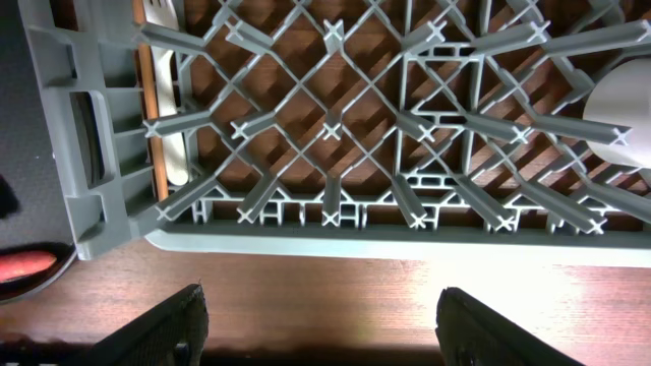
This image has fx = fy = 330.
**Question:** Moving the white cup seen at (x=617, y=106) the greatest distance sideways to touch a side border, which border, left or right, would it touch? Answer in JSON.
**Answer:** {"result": "left"}

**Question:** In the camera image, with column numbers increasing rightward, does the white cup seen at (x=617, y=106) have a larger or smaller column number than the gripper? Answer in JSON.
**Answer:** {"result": "larger"}

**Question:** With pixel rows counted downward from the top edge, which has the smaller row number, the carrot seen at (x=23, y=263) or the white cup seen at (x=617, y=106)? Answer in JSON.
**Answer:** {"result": "the white cup"}

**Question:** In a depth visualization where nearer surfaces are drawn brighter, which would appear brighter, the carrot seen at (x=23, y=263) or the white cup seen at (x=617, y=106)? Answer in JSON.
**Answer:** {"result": "the white cup"}

